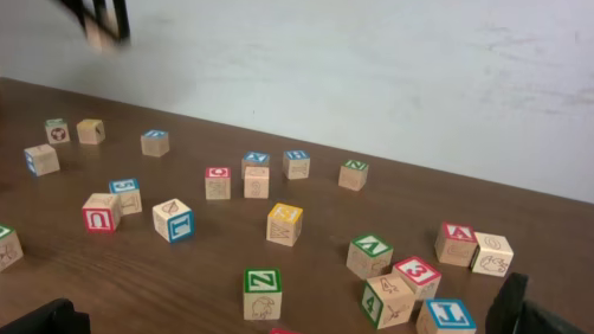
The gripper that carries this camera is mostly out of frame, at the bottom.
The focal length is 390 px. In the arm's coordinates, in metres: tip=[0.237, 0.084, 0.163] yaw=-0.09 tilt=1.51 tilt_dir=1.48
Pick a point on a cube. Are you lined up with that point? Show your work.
Cube: at (446, 327)
Going straight down, the gripper lands: below the picture
Gap right in the picture ≈ 0.135 m
Gap up in the picture ≈ 0.135 m
Picture right, in the arm's axes = (cos(yaw), sin(yaw)) = (cos(-0.09), sin(-0.09)) = (0.996, -0.090)
Picture up, in the arm's axes = (-sin(yaw), cos(yaw)) = (0.090, 0.996)
Move = gap right × picture right + gap up × picture up = 0.135 × (0.996, -0.090) + 0.135 × (0.090, 0.996) = (0.147, 0.122) m
New position = tip + move = (0.237, 0.084) + (0.147, 0.122) = (0.384, 0.206) m
Distance to move = √(0.147² + 0.122²) = 0.191 m
Lined up (within 0.02 m)? 0.191 ≥ 0.02, so no
